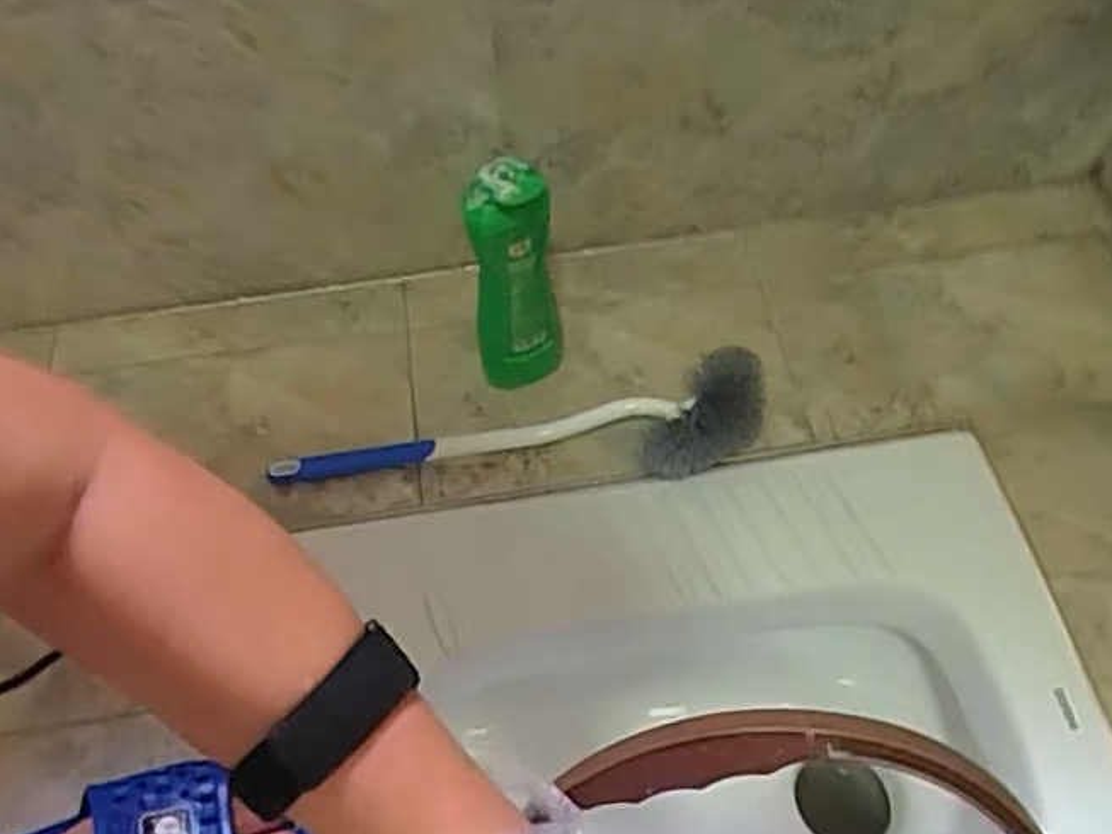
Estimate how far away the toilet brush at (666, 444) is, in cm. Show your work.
Edges: (273, 485), (761, 359)
Physical span across the view ≈ 36.6 cm
Apparent span = √((761 − 273)² + (485 − 359)²) = 504 px
Focal length ≈ 960 px
Distance = focal length × physical span / apparent span = 960 × 36.6 / 504 = 69.7 cm
